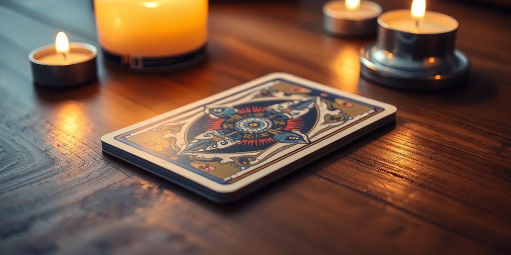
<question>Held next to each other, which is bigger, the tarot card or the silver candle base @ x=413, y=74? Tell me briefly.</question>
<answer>Going with the tarot card.</answer>
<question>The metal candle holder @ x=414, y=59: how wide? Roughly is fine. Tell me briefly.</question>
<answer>Something like 6 cm.</answer>
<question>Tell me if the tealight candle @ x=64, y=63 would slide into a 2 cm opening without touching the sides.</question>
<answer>No</answer>
